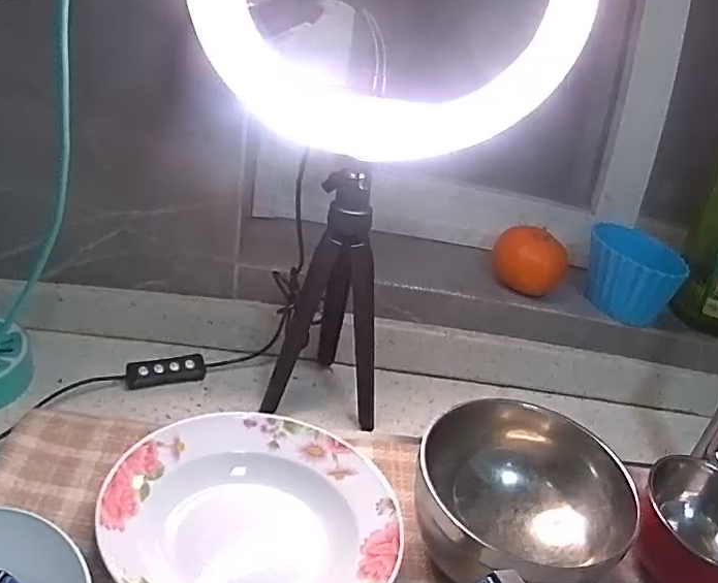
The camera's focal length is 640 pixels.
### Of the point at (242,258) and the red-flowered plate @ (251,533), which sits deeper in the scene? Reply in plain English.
The point at (242,258) is more distant.

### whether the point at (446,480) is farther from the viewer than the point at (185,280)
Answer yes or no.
No

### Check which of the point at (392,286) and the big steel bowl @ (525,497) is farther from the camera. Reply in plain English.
The point at (392,286), I'd say.

